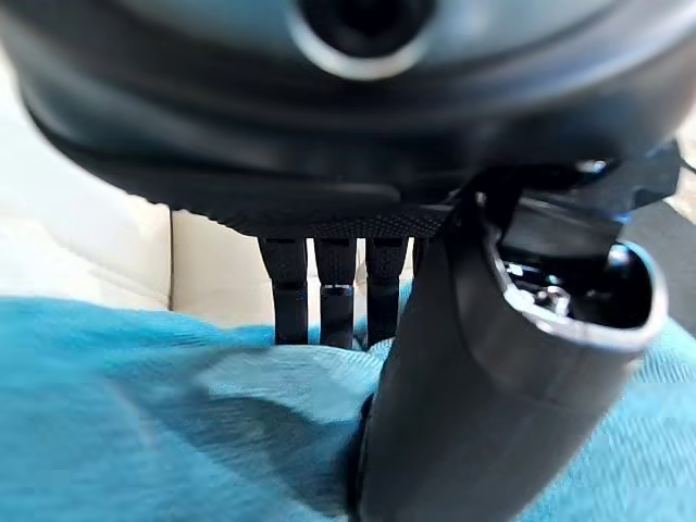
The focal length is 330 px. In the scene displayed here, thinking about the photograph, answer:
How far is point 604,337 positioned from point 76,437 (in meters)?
0.116

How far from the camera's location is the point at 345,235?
9.7cm

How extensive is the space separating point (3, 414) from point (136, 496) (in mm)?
37

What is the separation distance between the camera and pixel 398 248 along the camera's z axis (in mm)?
128

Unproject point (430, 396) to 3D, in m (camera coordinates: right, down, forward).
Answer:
(0.014, 0.025, 0.068)

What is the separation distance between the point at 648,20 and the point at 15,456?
0.134 m

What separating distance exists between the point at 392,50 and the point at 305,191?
0.091ft

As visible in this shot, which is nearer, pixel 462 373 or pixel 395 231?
pixel 462 373

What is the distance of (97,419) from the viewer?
0.282 feet

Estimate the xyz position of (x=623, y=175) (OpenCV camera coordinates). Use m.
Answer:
(0.046, -0.017, 0.058)

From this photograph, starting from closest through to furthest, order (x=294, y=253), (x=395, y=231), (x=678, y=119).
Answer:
1. (x=678, y=119)
2. (x=395, y=231)
3. (x=294, y=253)

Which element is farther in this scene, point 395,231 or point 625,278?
point 395,231

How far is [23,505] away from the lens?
6.7 centimetres

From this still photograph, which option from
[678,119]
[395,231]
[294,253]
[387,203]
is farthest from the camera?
[294,253]

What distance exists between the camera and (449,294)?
6.1 cm

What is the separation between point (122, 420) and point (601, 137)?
0.123 metres

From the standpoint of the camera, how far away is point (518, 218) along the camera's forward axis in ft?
0.212

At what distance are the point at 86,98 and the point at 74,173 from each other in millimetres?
252

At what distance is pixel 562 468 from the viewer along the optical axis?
6.7 centimetres

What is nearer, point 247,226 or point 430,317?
point 430,317

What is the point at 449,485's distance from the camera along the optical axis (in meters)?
0.072

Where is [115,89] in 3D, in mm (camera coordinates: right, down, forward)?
(-35, -26, 46)

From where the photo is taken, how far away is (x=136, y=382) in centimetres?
9.5
